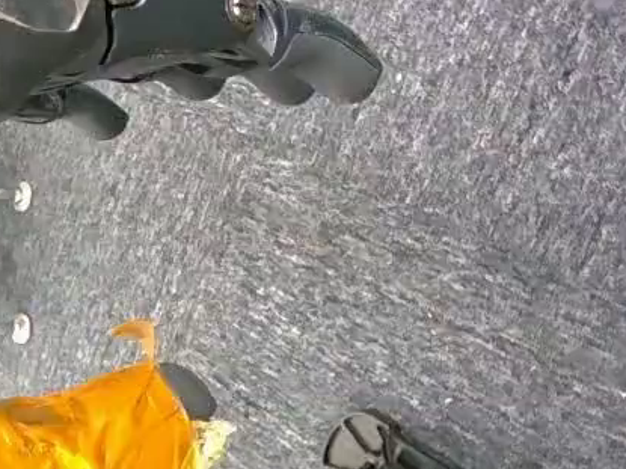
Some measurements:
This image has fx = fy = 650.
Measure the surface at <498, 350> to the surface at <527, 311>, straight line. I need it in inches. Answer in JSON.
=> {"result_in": 1.5}
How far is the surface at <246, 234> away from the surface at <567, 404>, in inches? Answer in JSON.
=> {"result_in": 12.6}
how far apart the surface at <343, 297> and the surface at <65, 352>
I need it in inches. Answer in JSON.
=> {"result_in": 15.6}
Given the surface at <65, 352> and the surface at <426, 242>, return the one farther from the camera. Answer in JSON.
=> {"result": "surface at <65, 352>"}
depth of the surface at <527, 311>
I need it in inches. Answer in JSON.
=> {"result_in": 20.6}
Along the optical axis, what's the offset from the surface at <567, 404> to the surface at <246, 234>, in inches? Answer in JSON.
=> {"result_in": 6.0}
